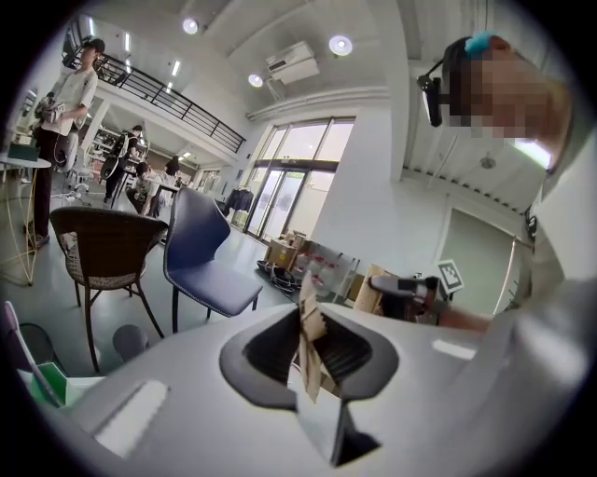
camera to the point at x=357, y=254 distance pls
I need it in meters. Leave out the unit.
2.48
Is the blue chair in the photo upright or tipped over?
The blue chair is standing upright on its legs.
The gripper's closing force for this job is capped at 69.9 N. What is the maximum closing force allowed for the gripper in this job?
The gripper's closing force may not exceed 69.9 N.
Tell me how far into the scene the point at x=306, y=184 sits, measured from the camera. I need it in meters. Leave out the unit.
3.63
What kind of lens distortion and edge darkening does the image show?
Fisheye curvature with black corners.
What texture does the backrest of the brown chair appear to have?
The brown chair's backrest has a woven, wicker-like texture.
